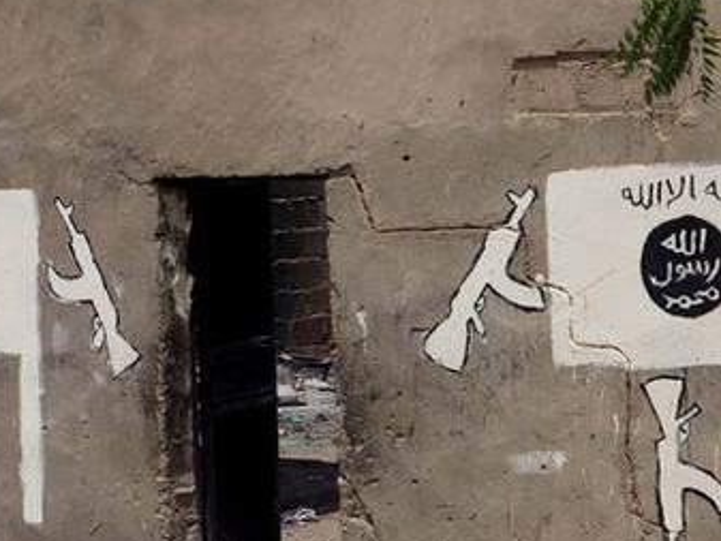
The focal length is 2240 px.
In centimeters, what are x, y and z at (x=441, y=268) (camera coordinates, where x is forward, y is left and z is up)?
(921, -33, 1)

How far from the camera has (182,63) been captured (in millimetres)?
9681

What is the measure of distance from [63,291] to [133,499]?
3.20ft

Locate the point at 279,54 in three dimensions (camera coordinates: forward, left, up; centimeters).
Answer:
(947, 34, 91)

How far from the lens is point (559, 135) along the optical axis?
893cm

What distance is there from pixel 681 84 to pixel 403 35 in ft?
4.00

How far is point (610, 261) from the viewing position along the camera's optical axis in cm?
887

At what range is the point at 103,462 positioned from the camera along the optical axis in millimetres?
10002

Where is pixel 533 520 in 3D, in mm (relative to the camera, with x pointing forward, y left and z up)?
(9104, -703, -1015)

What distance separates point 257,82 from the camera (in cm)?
952

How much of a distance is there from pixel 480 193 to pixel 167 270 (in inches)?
61.3

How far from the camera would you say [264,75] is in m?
9.51

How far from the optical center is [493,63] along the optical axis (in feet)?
29.6

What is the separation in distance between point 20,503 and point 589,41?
3.43 m

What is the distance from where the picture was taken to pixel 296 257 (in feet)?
49.4

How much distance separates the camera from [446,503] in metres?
9.29

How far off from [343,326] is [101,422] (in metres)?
1.26

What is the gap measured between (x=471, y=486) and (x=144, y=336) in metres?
1.65
